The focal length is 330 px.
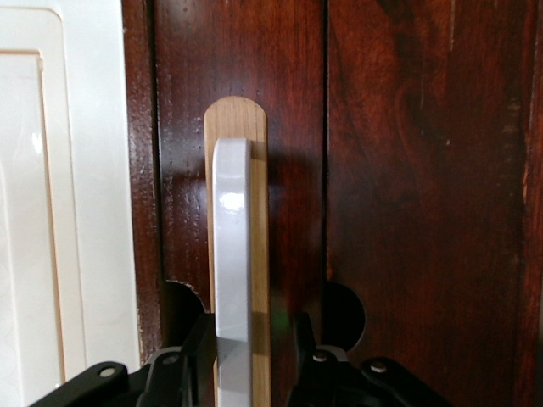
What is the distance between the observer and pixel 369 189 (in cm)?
16.0

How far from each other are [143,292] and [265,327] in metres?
0.064

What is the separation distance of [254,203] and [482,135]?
113 mm

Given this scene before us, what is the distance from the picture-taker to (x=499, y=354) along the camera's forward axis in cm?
16.9

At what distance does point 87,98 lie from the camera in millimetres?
155

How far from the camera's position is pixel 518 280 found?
16.4cm

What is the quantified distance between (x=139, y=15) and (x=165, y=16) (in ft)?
0.037

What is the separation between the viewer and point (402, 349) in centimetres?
16.9

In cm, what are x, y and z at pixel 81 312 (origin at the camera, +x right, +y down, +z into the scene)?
(-10.0, 5.4, 16.9)

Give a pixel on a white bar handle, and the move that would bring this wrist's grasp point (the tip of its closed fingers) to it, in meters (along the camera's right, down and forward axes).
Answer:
[232,280], offset (-0.005, -0.023, -0.030)

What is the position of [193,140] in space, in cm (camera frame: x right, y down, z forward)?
(-3.8, -3.3, 15.8)

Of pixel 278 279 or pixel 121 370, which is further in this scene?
pixel 278 279

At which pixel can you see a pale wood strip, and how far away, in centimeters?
[259,254], 15.4 centimeters

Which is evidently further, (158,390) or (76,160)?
(76,160)

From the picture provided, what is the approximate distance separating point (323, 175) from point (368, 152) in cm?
2.4

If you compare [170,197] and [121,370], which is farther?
[170,197]

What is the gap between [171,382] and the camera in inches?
3.79

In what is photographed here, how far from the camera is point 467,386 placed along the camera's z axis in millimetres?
171

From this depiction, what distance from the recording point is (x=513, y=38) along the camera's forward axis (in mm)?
152
